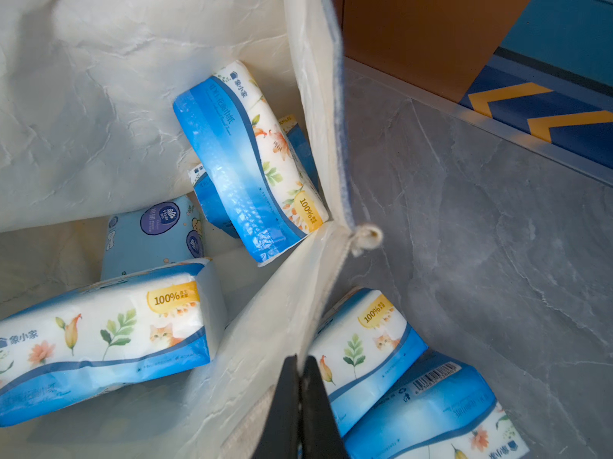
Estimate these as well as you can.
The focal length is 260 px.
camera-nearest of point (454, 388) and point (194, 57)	Point (194, 57).
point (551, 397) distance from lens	29.0 centimetres.
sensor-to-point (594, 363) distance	29.4 centimetres.
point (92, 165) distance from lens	19.9 centimetres.
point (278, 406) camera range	7.1 centimetres.
